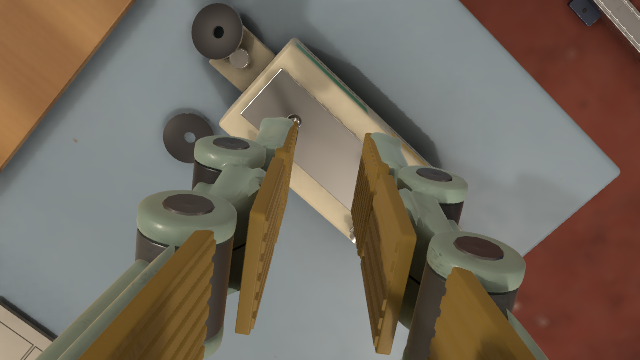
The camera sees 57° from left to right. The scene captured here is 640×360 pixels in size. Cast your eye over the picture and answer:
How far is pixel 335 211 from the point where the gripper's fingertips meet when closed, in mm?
79

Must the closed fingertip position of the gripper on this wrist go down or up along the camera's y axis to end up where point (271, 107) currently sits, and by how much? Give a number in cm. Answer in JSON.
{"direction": "up", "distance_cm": 3.5}

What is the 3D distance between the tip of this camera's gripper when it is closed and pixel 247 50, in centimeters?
10.7

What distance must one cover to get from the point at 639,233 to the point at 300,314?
113.2 cm

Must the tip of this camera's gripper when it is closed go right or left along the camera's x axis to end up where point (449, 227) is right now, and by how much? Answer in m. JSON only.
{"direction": "right", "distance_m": 0.030}

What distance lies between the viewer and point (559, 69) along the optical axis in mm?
1124

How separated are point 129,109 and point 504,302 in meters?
0.226

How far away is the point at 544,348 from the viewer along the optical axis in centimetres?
133.1

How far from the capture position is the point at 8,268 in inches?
12.77

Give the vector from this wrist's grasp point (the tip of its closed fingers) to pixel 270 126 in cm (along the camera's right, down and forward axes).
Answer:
(-1.9, -2.1, 0.4)

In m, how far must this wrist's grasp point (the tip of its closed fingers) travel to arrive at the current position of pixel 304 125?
0.068

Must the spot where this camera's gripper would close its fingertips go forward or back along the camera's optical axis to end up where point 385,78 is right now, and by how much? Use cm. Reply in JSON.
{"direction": "forward", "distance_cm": 8.7}

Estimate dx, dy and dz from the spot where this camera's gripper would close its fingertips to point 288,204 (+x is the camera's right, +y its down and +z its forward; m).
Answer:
(-0.018, 0.010, 0.109)

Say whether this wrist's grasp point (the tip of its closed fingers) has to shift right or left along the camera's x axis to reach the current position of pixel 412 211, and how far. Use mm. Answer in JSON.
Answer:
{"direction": "right", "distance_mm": 22}

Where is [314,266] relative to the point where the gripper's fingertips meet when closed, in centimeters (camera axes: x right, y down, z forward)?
(-0.5, 4.5, 12.1)

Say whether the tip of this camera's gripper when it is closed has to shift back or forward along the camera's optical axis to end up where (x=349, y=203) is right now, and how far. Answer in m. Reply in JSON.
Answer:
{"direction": "forward", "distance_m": 0.074}

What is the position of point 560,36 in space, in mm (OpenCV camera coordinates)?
(452, -270, 1104)

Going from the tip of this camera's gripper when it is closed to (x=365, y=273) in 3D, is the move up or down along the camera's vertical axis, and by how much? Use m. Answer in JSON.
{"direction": "down", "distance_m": 0.024}

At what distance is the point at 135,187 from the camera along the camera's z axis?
30.8cm

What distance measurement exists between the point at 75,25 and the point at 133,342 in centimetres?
22.9
